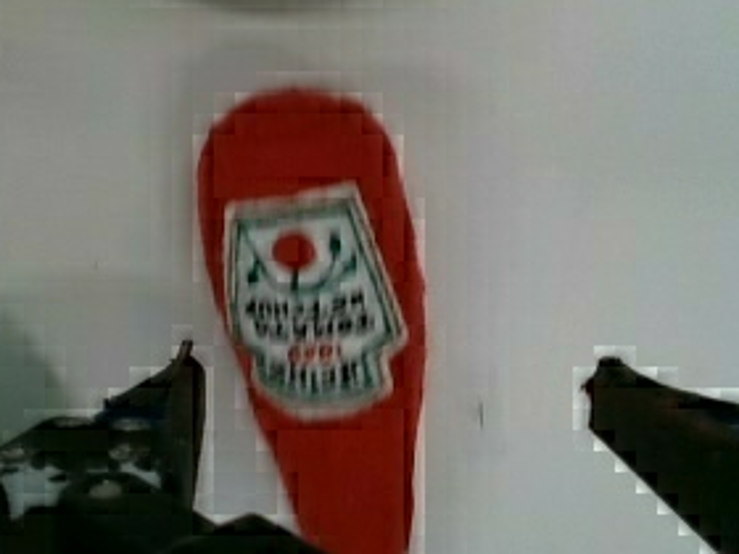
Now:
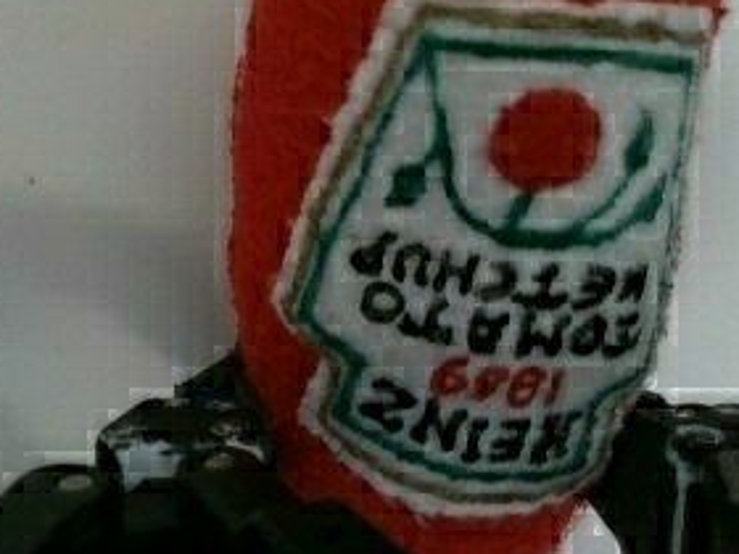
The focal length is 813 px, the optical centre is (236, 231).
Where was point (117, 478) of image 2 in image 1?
on the gripper
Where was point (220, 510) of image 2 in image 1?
on the gripper
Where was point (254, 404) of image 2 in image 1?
on the gripper
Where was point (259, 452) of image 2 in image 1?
on the gripper
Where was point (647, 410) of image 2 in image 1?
on the gripper
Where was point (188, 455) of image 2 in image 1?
on the gripper
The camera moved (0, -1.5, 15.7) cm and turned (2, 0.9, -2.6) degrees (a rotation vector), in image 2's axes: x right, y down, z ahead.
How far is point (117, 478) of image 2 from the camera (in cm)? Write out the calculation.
In image 1: it moves with the camera, so can't triangulate
Estimated depth ≈ 10.9 cm
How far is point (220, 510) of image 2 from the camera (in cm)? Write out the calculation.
In image 1: it moves with the camera, so can't triangulate
Estimated depth ≈ 9.8 cm
